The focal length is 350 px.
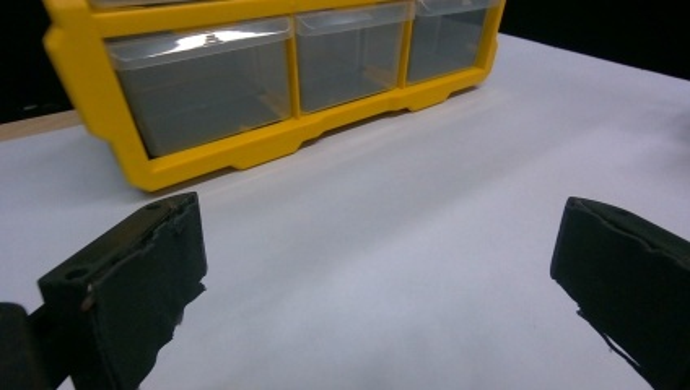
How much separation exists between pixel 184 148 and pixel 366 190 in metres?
0.14

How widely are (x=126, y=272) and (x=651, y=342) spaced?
9.7 cm

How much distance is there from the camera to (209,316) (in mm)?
185

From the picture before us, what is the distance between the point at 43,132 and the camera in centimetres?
32.5

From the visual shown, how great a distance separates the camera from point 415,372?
0.538 feet

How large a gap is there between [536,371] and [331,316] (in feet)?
0.33

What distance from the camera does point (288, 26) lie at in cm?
24.9

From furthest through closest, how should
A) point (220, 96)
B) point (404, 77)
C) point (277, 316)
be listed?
point (404, 77) > point (220, 96) > point (277, 316)

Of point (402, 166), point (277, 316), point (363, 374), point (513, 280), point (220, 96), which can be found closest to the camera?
point (363, 374)

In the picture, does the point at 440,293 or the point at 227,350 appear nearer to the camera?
the point at 227,350

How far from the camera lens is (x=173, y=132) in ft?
0.82

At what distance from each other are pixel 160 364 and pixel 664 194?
14.25 inches

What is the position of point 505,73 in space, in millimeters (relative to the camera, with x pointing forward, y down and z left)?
(464, -161, -211)

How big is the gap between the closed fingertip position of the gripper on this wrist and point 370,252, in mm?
111

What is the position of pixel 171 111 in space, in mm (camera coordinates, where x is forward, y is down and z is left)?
(242, -58, 119)

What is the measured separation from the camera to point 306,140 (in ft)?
1.06

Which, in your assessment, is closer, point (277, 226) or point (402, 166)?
point (277, 226)

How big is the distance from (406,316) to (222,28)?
0.682 ft

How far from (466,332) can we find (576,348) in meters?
0.05

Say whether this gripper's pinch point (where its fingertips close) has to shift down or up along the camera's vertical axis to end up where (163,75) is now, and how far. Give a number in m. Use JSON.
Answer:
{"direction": "up", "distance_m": 0.085}

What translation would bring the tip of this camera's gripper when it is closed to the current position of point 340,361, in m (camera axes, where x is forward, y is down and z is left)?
(0.054, 0.072, 0.012)

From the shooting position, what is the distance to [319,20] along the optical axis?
0.26m

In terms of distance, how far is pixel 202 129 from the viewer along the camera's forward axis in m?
0.26

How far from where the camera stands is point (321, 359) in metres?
0.17

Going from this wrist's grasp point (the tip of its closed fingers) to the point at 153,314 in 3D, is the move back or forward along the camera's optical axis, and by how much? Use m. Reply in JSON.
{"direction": "back", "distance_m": 0.044}

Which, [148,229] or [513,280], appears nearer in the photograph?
[148,229]

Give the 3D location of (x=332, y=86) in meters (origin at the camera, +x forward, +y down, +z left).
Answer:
(0.310, -0.095, 0.011)
